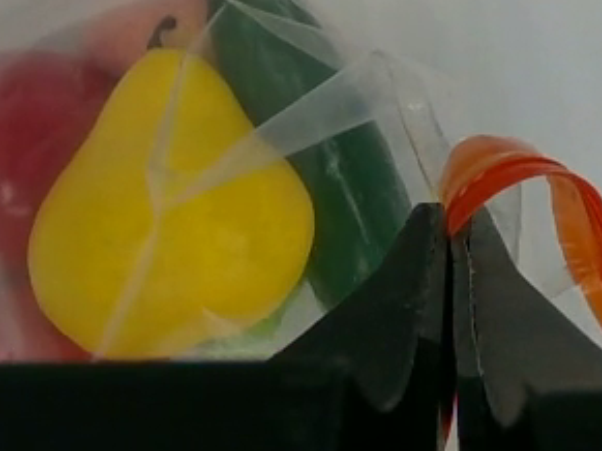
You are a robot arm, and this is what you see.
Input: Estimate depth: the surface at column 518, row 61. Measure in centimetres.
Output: I'd say 41.3 centimetres.
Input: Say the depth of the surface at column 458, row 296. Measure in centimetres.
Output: I'd say 9.9 centimetres.
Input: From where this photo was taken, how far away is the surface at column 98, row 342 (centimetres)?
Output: Maybe 23.7 centimetres.
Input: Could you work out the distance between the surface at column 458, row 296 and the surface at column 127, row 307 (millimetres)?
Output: Approximately 151 millimetres.
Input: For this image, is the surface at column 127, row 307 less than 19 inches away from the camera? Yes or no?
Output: Yes
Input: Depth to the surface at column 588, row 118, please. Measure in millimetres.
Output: About 429 millimetres from the camera.
